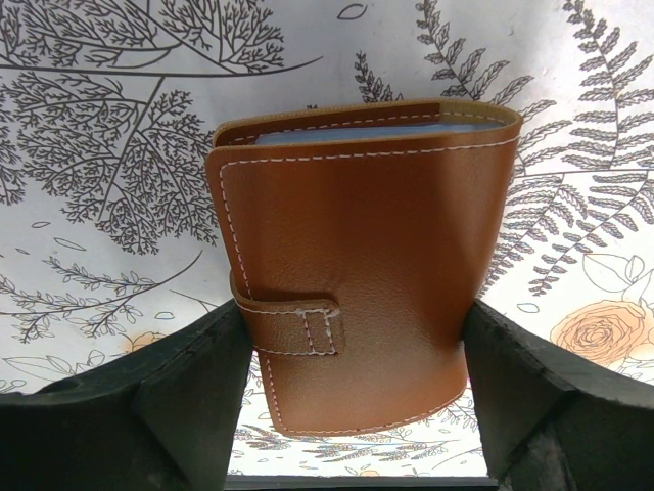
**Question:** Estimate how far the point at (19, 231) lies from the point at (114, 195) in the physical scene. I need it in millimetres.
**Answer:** 36 mm.

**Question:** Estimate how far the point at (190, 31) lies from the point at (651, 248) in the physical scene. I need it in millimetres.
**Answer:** 153 mm.

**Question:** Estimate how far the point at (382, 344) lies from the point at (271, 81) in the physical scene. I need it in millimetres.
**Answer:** 77 mm.

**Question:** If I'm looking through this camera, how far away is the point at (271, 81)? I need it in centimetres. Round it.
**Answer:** 11 cm.

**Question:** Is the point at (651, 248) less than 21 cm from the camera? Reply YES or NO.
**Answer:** YES.

